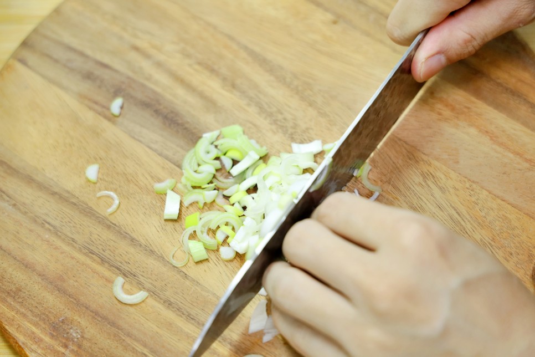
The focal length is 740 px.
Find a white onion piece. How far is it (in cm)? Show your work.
Location: (126, 296)
Opposite edges: (113, 286), (142, 300)
Size in the image = sqrt((142 - 113)^2 + (300 - 286)^2) = 32 px
Actual size ≈ 1.6 cm
Distance from the camera = focal length * actual size / size in the image = 740 * 1.6 / 32 = 37.0 cm
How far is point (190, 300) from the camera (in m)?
0.369
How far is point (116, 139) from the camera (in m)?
0.415
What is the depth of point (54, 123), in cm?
41.9
